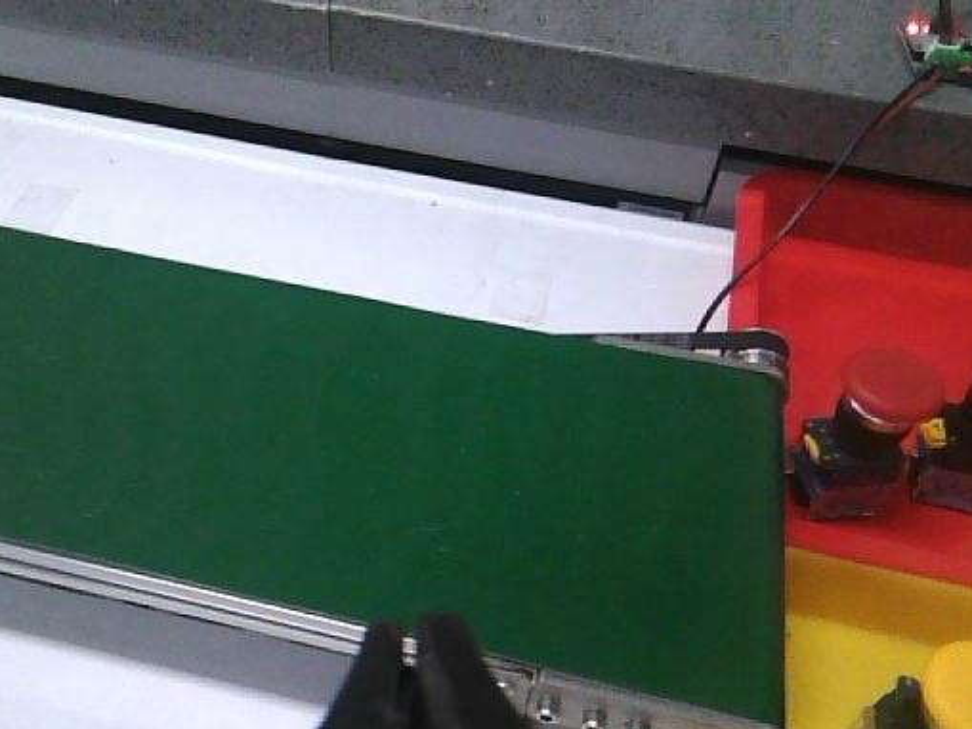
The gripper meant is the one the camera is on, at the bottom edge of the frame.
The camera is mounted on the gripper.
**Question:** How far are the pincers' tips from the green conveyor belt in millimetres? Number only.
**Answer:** 233

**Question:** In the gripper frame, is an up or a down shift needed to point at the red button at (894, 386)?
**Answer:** down

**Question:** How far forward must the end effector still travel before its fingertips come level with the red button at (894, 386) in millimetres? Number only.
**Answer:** 247

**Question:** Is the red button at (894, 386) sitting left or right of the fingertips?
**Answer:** right

